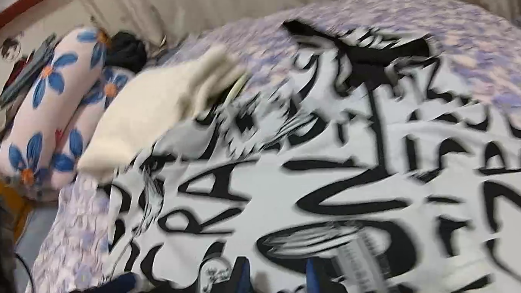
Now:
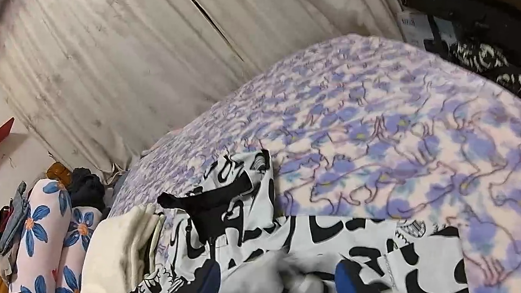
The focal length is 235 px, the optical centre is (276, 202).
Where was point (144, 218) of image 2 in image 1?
[225, 64]
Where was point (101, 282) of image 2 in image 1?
[127, 133]
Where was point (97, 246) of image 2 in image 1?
[136, 90]
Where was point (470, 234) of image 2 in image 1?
out of view
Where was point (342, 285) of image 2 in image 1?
on the gripper
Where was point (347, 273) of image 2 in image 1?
on the gripper
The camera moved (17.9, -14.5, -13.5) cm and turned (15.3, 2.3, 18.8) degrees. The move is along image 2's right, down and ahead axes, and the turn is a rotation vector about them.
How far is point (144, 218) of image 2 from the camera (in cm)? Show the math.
In image 1: (225, 64)
Lens distortion: too large to triangulate
Depth by eye ≈ 54.1 cm
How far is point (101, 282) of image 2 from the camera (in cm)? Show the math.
In image 1: (127, 133)
Lens distortion: too large to triangulate
Depth by eye ≈ 43.6 cm
